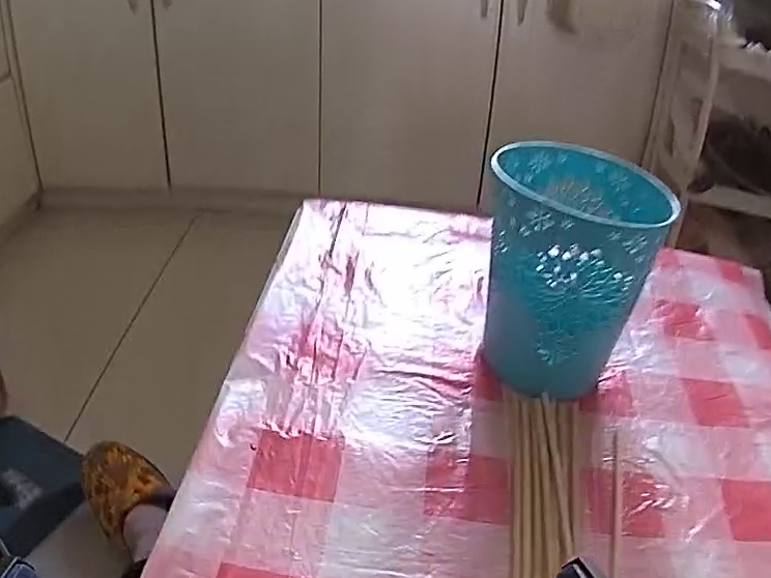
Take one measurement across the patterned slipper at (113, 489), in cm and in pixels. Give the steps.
Actual span ≈ 10.3 cm
Edge pixels: (90, 507), (151, 461)
Span in the image = √((151 - 90)² + (507 - 461)²) = 76 px
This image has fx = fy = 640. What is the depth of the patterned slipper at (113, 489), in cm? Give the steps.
Distance from the camera = focal length × actual span / span in the image = 640 × 10.3 / 76 = 86.7 cm
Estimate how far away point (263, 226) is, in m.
1.513
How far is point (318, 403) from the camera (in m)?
0.449
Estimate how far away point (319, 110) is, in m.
1.320
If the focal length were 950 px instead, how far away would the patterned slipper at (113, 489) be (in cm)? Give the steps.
Distance from the camera = focal length × actual span / span in the image = 950 × 10.3 / 76 = 128.8 cm
